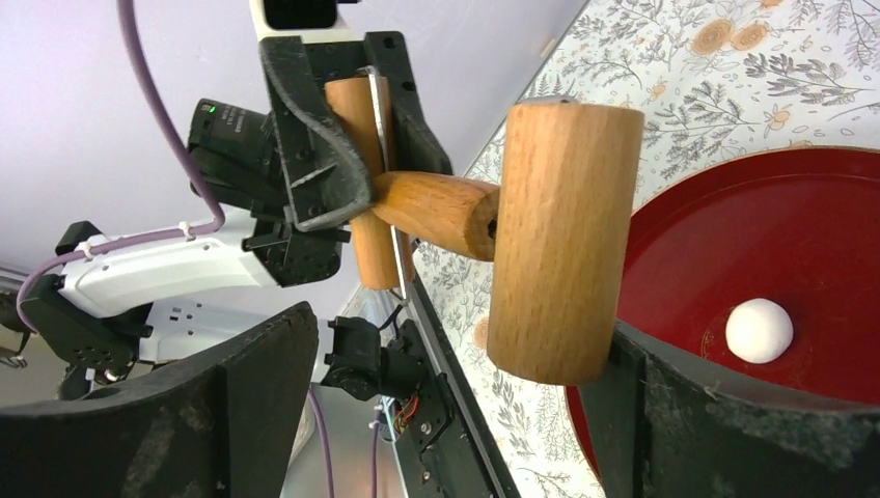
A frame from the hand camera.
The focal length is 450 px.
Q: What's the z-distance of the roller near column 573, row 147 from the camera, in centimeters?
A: 9.1 centimeters
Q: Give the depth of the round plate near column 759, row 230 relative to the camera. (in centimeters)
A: 34.9 centimeters
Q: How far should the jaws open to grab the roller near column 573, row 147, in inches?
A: 1.1 inches
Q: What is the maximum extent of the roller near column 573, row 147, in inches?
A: 2.4 inches
